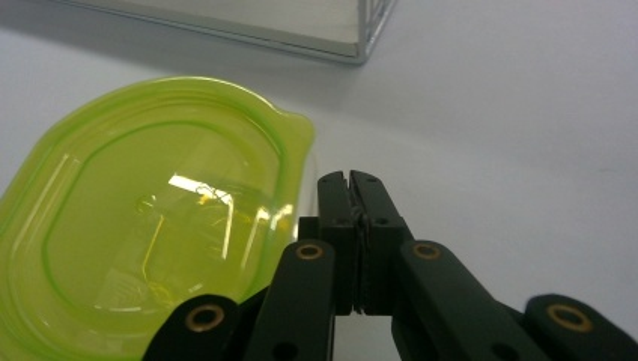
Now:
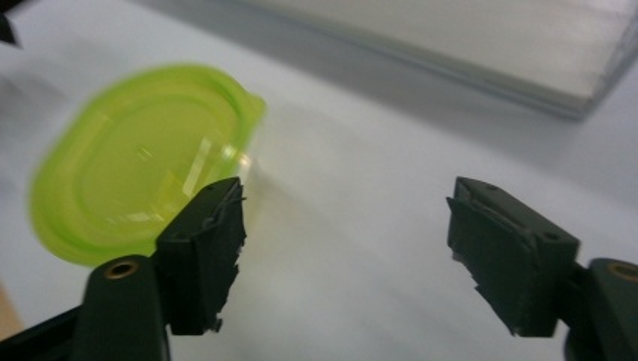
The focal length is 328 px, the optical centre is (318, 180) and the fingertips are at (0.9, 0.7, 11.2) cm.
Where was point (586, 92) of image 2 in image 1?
[354, 39]
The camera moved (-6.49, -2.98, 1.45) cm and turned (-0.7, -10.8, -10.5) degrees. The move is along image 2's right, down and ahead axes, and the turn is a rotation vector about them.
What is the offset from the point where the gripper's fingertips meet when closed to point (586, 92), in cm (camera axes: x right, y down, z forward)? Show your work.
Match in image 1: (354, 39)
Lens distortion: small
Without the rotation = (354, 39) rotated by (0.7, 10.8, 10.5) degrees = (446, 43)
Parallax in x = 446 - 586 = -140 px
Pixels from centre = 446 - 318 = 128 px
Depth = (focal length * move right - pixels from centre * move ahead) / parallax = (328 * (-6.49) - 128 * 1.45) / (-140) = (-2128.72 - 185.6) / (-140) = -2314.32 / (-140) = 16.5 cm
Right of the camera = (x - centre x) * depth / focal length = (586 - 318) * 16.5 / 328 = 13.5 cm
Down from the camera = (y - centre y) * depth / focal length = (92 - 180) * 16.5 / 328 = -4.4 cm
From the fingertips = (right, down, depth) - fingertips = (13.5, -4.4, 16.5) - (0.9, 0.7, 11.2) = (12.6, -5.1, 5.3) cm
Would the fingertips close on that exact spot? no
